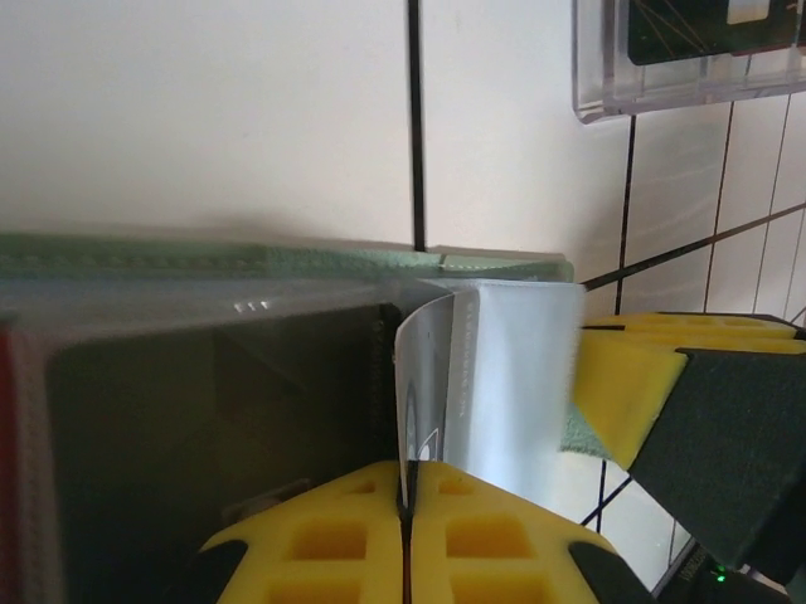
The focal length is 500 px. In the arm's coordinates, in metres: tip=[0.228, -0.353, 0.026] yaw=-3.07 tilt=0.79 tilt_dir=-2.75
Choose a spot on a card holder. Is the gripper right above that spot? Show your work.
Card holder: pixel (252, 258)
Spot straight below the gripper: (361, 458)
Gap right in the picture ≈ -0.019 m
Gap up in the picture ≈ 0.043 m
Picture right, in the arm's axes = (cos(yaw), sin(yaw)) = (cos(-3.07), sin(-3.07)) = (-0.997, -0.072)
Picture up, in the arm's axes = (-sin(yaw), cos(yaw)) = (0.072, -0.997)
Move = gap right · picture right + gap up · picture up = -0.019 · (-0.997, -0.072) + 0.043 · (0.072, -0.997) = (0.022, -0.042) m
New position = tip + move = (0.228, -0.353) + (0.022, -0.042) = (0.250, -0.395) m
Distance to move = √(0.022² + (-0.042)²) = 0.047 m
Lined up (within 0.02 m)? 0.047 ≥ 0.02, so no
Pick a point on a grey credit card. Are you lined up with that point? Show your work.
Grey credit card: pixel (425, 378)
Spot straight below the gripper: (361, 458)
Gap right in the picture ≈ 0.013 m
Gap up in the picture ≈ 0.016 m
Picture right, in the arm's axes = (cos(yaw), sin(yaw)) = (cos(-3.07), sin(-3.07)) = (-0.997, -0.072)
Picture up, in the arm's axes = (-sin(yaw), cos(yaw)) = (0.072, -0.997)
Move = gap right · picture right + gap up · picture up = 0.013 · (-0.997, -0.072) + 0.016 · (0.072, -0.997) = (-0.012, -0.017) m
New position = tip + move = (0.228, -0.353) + (-0.012, -0.017) = (0.216, -0.370) m
Distance to move = √((-0.012)² + (-0.017)²) = 0.021 m
Lined up (within 0.02 m)? 0.021 ≥ 0.02, so no
